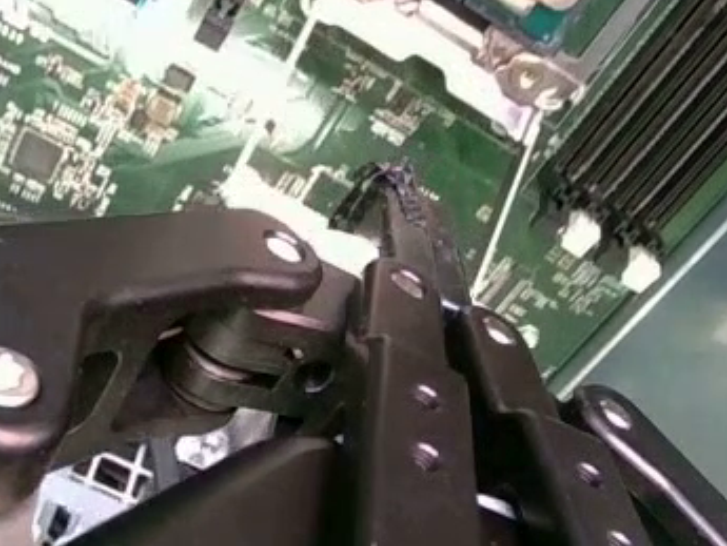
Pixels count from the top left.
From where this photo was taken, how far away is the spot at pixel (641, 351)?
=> 23.3 centimeters
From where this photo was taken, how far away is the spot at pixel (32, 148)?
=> 22.0 centimeters
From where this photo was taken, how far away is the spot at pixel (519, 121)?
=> 20.3 centimeters
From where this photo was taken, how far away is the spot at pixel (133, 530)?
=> 6.9 centimeters
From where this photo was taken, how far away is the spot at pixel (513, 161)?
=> 22.3 centimeters
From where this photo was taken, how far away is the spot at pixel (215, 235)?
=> 11.2 centimeters
